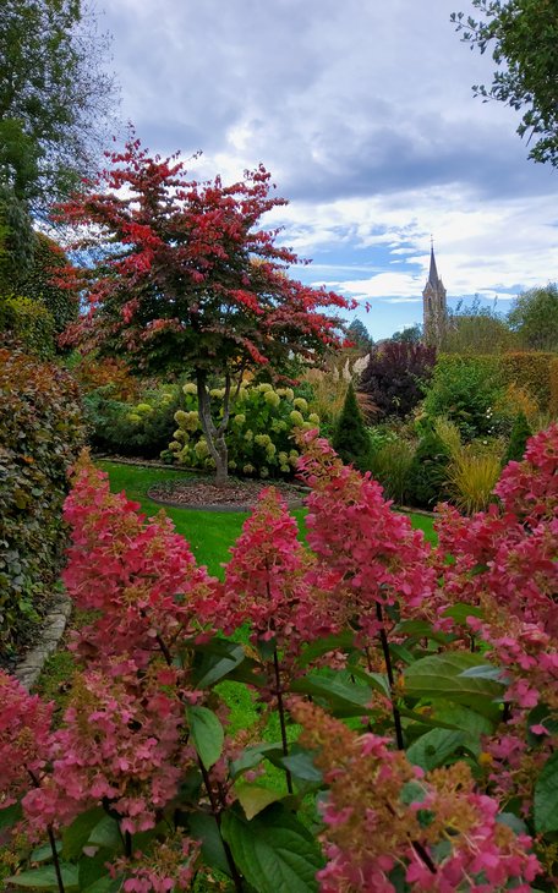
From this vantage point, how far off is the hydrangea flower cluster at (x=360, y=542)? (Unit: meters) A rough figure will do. Around 1.15 meters.
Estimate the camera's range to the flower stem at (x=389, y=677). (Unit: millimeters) Around 1169 millimeters.
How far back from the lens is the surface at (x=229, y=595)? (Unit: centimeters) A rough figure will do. Around 118 centimeters.
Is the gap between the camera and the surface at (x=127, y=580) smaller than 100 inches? Yes.
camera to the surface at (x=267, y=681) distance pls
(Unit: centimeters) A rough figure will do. Around 120 centimeters.
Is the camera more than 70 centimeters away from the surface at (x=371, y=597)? Yes.
